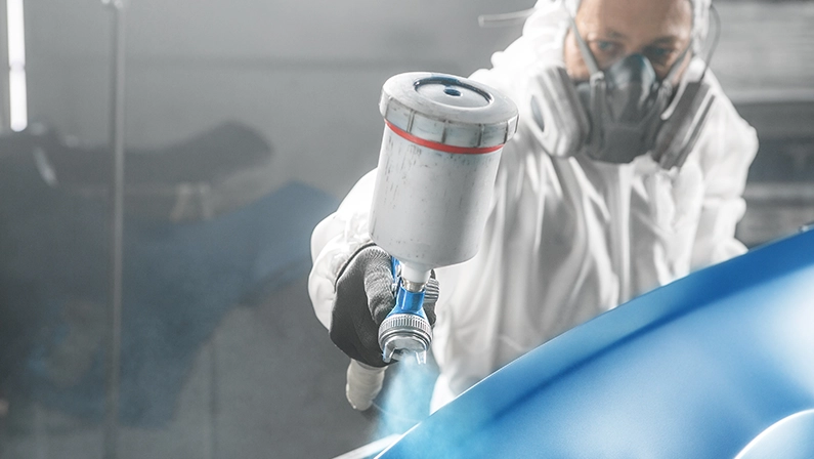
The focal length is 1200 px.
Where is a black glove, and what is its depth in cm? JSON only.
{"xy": [367, 304], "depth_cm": 99.9}
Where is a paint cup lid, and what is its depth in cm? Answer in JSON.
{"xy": [447, 110], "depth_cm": 82.4}
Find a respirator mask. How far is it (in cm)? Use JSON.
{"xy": [623, 108], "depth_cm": 125.3}
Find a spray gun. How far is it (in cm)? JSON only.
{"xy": [429, 198], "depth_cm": 84.2}
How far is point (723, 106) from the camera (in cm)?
136.5
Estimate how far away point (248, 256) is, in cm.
110.6
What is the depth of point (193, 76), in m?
1.055
